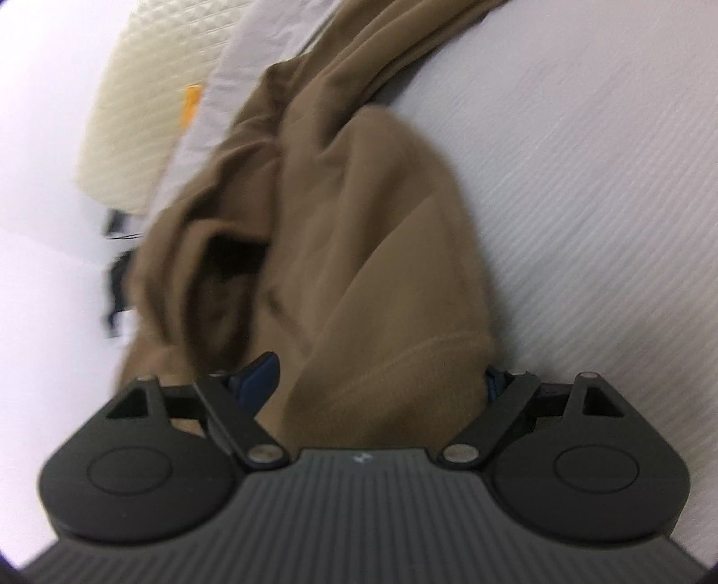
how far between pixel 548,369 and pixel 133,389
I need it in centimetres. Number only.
15
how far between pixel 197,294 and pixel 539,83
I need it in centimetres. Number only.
31
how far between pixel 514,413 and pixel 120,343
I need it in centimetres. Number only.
146
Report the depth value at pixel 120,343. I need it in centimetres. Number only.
107
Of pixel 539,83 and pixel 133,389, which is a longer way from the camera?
pixel 539,83
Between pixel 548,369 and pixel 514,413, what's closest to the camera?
pixel 514,413
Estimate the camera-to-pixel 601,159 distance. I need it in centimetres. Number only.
12
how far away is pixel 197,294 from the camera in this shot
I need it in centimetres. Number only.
27
